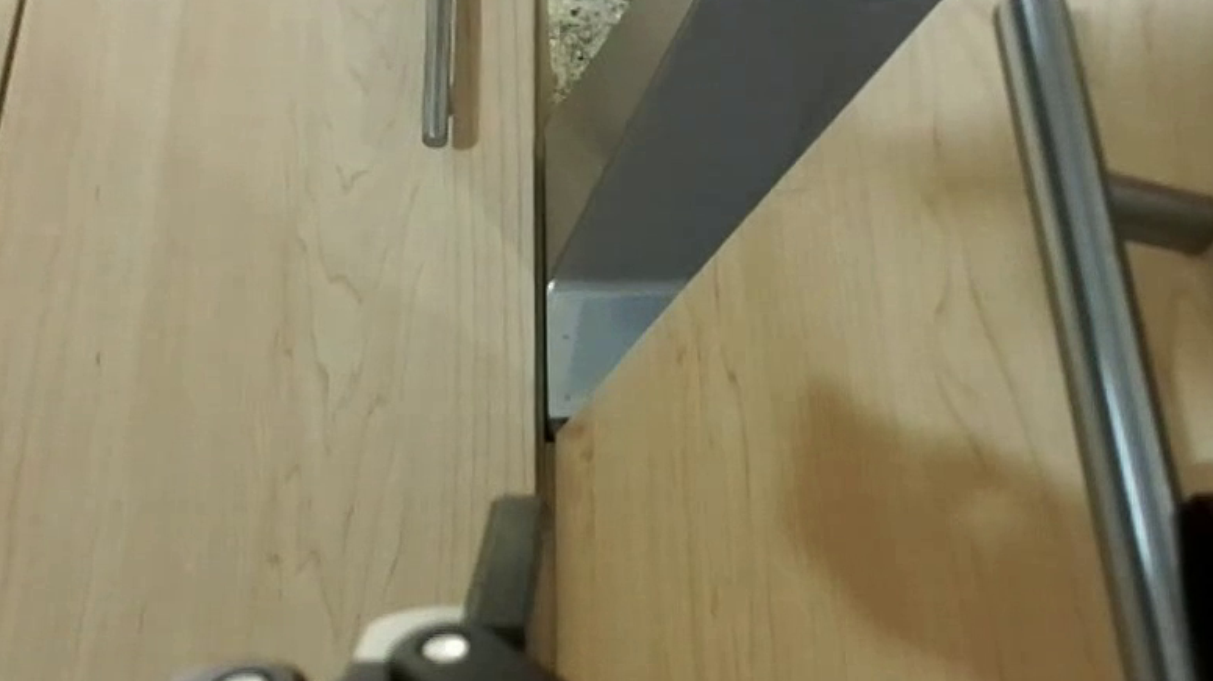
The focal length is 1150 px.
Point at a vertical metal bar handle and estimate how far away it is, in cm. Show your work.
Location: (1121, 439)
Endpoints: (1072, 402), (1153, 384)
Size in the image = √((1153 - 1072)² + (402 - 384)²) = 83 px
Real size ≈ 1.1 cm
Depth = focal length · real size / size in the image = 1150 · 1.1 / 83 = 15.2 cm
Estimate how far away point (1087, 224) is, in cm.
16.3
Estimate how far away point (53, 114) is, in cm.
54.8
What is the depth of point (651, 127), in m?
0.46
